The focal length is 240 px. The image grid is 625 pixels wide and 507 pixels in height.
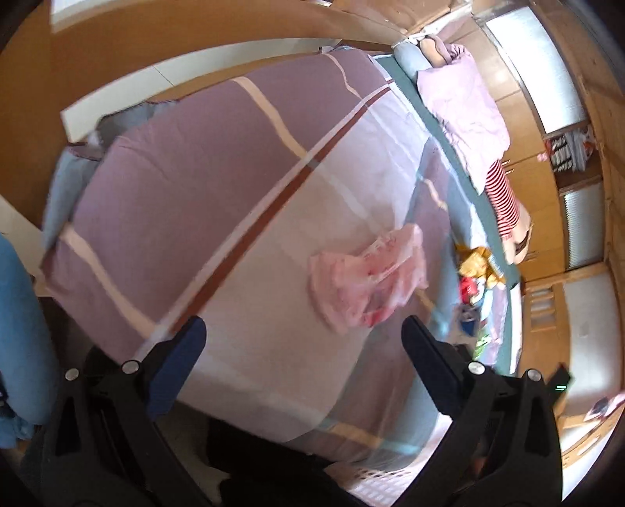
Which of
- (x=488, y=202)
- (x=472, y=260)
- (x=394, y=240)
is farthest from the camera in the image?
(x=488, y=202)

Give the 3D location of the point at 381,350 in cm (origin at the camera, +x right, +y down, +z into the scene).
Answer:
(8.4, 10.7, 23.0)

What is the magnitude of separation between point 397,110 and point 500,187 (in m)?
0.797

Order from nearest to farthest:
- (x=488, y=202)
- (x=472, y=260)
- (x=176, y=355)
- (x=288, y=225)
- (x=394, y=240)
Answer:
(x=176, y=355) → (x=288, y=225) → (x=394, y=240) → (x=472, y=260) → (x=488, y=202)

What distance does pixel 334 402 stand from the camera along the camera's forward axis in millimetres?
185

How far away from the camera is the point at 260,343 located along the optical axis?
0.528 ft

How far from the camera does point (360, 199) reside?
0.846 ft

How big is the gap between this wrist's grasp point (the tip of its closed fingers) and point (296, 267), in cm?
6.5

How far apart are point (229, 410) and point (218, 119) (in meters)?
0.220

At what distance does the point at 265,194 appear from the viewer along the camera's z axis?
18.8 centimetres

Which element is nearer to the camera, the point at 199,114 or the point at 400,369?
the point at 199,114

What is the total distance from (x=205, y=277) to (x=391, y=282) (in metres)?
0.147

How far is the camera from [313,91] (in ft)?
0.813

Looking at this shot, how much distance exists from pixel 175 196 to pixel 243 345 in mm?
112

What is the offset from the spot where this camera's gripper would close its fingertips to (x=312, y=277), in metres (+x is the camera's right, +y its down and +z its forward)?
(0.008, -0.013, 0.068)

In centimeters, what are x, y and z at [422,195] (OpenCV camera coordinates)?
(20.1, -9.2, 36.2)

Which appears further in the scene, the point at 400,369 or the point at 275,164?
the point at 400,369

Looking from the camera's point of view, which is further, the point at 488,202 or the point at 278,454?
the point at 488,202

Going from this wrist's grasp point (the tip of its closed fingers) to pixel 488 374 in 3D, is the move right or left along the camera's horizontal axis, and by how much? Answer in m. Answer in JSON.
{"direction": "right", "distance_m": 0.065}

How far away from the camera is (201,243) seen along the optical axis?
15.1cm

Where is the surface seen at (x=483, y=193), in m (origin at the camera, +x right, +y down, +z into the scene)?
(0.772, -0.245, 0.791)

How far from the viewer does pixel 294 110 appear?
0.223 m

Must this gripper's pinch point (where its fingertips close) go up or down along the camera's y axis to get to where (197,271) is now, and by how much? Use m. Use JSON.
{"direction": "up", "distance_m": 0.021}

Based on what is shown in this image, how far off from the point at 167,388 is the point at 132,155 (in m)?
0.140

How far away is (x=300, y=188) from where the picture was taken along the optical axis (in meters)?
0.212

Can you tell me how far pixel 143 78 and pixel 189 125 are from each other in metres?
0.680

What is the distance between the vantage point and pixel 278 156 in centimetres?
20.2
